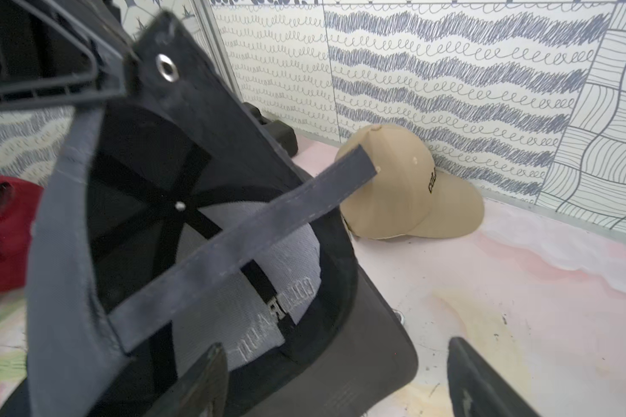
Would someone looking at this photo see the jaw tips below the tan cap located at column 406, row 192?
Yes.
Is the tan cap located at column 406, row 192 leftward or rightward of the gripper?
The answer is right.
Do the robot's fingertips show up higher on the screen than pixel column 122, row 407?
Yes.
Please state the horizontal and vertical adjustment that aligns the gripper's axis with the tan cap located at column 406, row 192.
Shift 4.0 inches to the right and 3.6 inches down.
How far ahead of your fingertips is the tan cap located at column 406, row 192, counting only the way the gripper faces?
11.9 inches or so.
